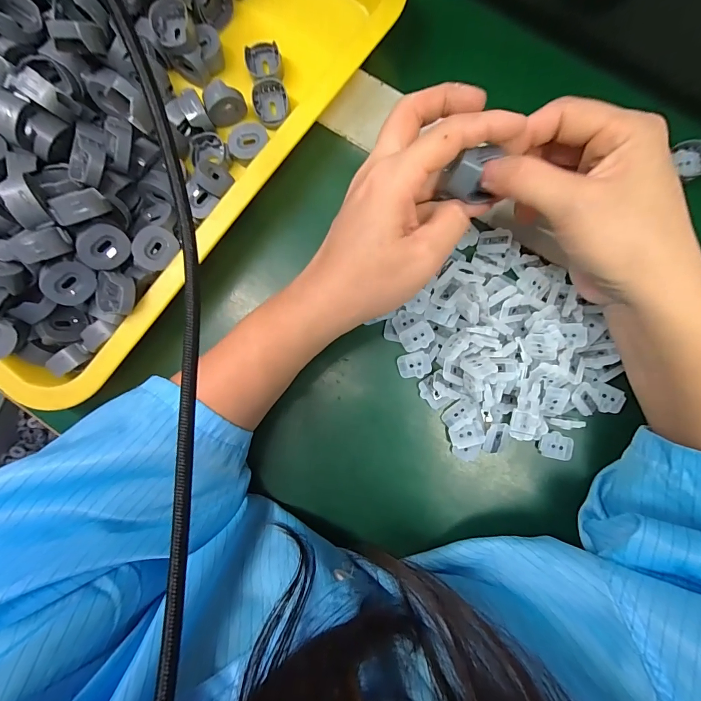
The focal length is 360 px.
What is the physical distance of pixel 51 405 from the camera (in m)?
0.228

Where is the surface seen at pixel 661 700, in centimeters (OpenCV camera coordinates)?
(13.3, 15.0, 15.5)

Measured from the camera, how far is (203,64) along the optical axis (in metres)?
0.250

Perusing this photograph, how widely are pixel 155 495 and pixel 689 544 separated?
0.267 metres

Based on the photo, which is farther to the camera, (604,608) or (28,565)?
(604,608)

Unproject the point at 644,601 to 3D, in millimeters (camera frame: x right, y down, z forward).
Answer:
(136, 116, 168)

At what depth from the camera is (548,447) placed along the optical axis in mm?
242

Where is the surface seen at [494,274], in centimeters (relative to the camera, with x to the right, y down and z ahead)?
(9.6, -5.1, 24.1)

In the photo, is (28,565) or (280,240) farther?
(280,240)

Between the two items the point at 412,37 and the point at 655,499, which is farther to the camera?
the point at 412,37

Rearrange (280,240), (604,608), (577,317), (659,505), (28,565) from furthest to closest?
(280,240) → (577,317) → (659,505) → (604,608) → (28,565)

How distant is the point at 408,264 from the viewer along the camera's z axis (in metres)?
0.175

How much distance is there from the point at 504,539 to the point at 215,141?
0.327 m

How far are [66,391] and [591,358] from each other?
338 millimetres

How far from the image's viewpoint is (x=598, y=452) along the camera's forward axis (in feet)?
0.788

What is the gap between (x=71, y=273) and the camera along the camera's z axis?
0.217 m

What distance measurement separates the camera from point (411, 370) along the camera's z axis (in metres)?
0.245

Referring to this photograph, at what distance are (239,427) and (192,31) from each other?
258 mm

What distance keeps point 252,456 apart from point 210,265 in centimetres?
13.5

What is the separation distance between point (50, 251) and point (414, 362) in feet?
0.725

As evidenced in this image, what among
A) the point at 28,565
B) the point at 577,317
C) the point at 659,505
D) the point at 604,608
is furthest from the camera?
the point at 577,317

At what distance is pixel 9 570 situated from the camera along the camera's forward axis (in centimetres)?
14.9

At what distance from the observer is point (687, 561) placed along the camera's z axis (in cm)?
16.8
